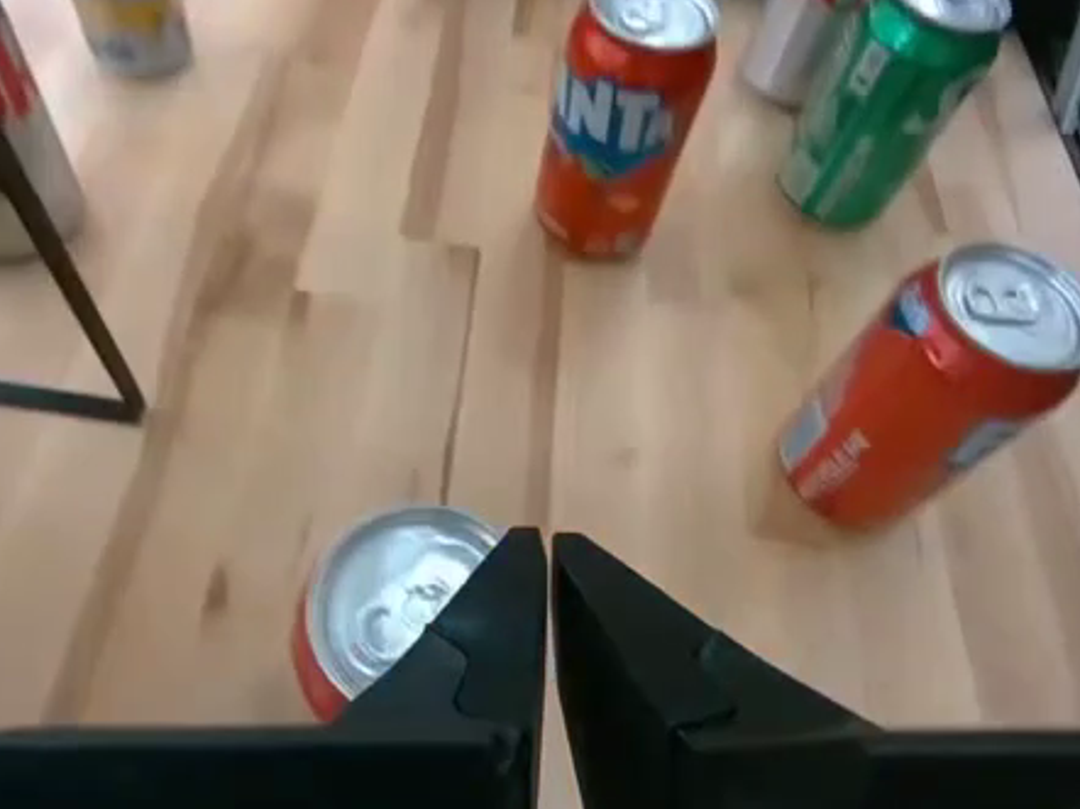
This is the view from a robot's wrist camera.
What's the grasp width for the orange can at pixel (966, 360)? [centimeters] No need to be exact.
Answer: approximately 6 centimeters
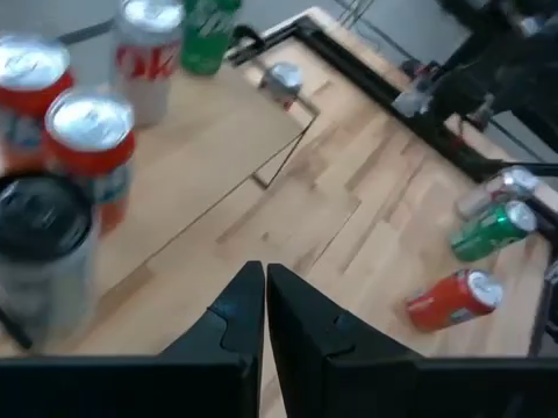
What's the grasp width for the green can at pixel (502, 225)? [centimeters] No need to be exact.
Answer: approximately 6 centimeters
